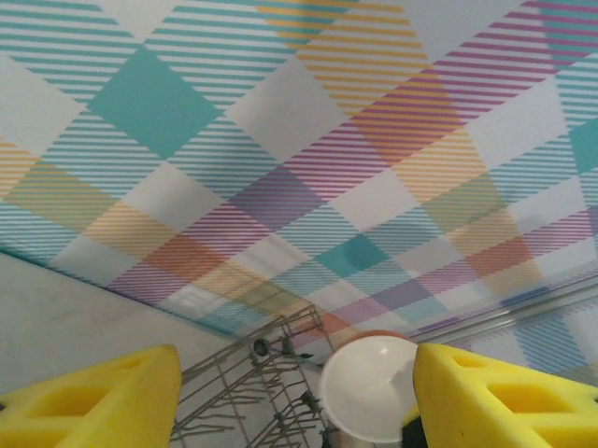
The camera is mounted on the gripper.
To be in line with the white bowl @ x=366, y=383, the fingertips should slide 3 inches to the right.
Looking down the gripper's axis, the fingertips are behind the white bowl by 8 inches.
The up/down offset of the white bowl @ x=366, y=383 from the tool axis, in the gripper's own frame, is 10 inches down.
